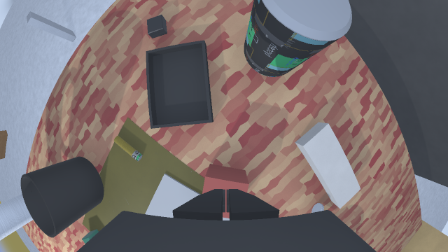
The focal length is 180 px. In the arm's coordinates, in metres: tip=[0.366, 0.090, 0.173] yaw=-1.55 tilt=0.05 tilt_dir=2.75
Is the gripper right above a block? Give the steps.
Block: at (225, 180)
Going straight down, the gripper lands at: (227, 165)
Offset right in the picture ~ -0.001 m
Offset up in the picture ~ -0.002 m
Picture right, in the arm's axes = (cos(yaw), sin(yaw)) = (cos(-1.55), sin(-1.55)) = (0.021, -1.000)
Picture up, in the arm's axes = (-sin(yaw), cos(yaw)) = (1.000, 0.021)
Move = offset right * picture right + offset up * picture up = -0.001 * (0.021, -1.000) + (-0.002) * (1.000, 0.021) = (-0.002, 0.001) m
Target = tip + move = (0.366, 0.090) + (-0.002, 0.001) = (0.364, 0.091) m
Length of the move = sqrt((-0.002)**2 + 0.001**2) = 0.002 m
Lined up (within 0.02 m)? 0.002 < 0.02, so yes
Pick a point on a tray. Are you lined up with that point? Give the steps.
Tray: at (178, 85)
Going straight down, the gripper lands at: (227, 165)
Offset right in the picture ~ -0.056 m
Offset up in the picture ~ 0.096 m
Picture right, in the arm's axes = (cos(yaw), sin(yaw)) = (cos(-1.55), sin(-1.55)) = (0.021, -1.000)
Picture up, in the arm's axes = (-sin(yaw), cos(yaw)) = (1.000, 0.021)
Move = offset right * picture right + offset up * picture up = -0.056 * (0.021, -1.000) + 0.096 * (1.000, 0.021) = (0.095, 0.058) m
Target = tip + move = (0.366, 0.090) + (0.095, 0.058) = (0.461, 0.148) m
Length of the move = sqrt(0.095**2 + 0.058**2) = 0.111 m
Lined up (within 0.02 m)? 0.111 >= 0.02, so no
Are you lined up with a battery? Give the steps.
Battery: at (127, 148)
Going straight down, the gripper lands at: (227, 165)
Offset right in the picture ~ -0.126 m
Offset up in the picture ~ 0.021 m
Picture right, in the arm's axes = (cos(yaw), sin(yaw)) = (cos(-1.55), sin(-1.55)) = (0.021, -1.000)
Picture up, in the arm's axes = (-sin(yaw), cos(yaw)) = (1.000, 0.021)
Move = offset right * picture right + offset up * picture up = -0.126 * (0.021, -1.000) + 0.021 * (1.000, 0.021) = (0.018, 0.126) m
Target = tip + move = (0.366, 0.090) + (0.018, 0.126) = (0.384, 0.216) m
Length of the move = sqrt(0.018**2 + 0.126**2) = 0.127 m
Lined up (within 0.02 m)? 0.127 >= 0.02, so no
